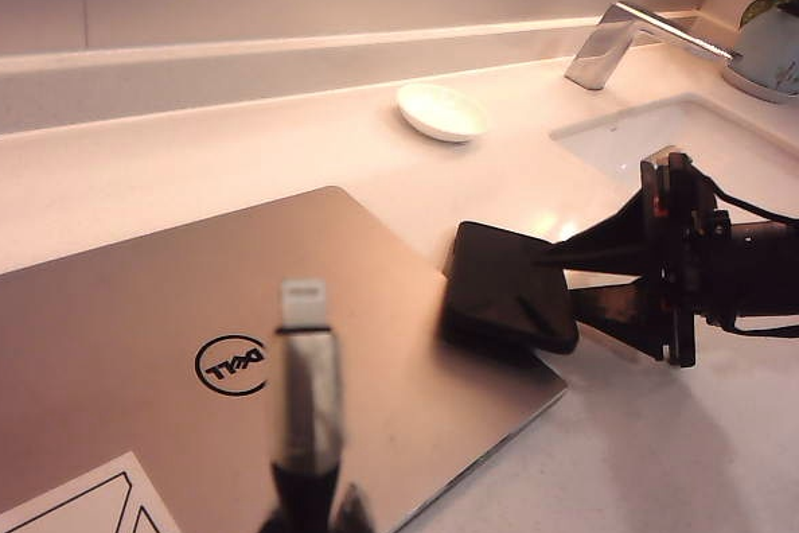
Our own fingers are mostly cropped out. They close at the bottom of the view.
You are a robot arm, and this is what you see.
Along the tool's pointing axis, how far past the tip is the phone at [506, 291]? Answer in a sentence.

The remaining forward travel before the fingers are even with the phone at [506, 291] is 27.8 centimeters.

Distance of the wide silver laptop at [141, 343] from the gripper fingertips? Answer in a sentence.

The straight-line distance between the gripper tips and the wide silver laptop at [141, 343] is 24.5 centimeters.

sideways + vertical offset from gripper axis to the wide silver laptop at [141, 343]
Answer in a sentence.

Aligning the claw with the wide silver laptop at [141, 343] in the gripper's own frame takes 11.4 centimeters left and 10.9 centimeters down.

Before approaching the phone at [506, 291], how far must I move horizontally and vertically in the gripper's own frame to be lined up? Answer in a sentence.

The alignment correction needed for the phone at [506, 291] in the gripper's own frame is 9.0 centimeters right and 13.1 centimeters down.

